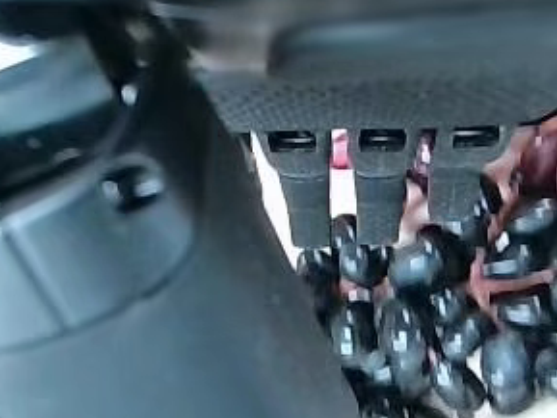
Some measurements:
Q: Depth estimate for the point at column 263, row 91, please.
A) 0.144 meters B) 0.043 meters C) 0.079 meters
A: C) 0.079 meters
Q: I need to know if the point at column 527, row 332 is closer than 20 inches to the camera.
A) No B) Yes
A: B) Yes
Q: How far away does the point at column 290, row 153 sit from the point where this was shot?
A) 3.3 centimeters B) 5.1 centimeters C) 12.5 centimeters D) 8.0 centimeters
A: C) 12.5 centimeters
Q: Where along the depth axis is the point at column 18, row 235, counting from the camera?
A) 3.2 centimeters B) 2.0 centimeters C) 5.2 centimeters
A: C) 5.2 centimeters
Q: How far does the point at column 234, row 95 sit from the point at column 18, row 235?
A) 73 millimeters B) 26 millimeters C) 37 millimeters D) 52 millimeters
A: C) 37 millimeters
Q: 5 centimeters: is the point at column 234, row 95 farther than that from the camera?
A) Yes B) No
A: A) Yes
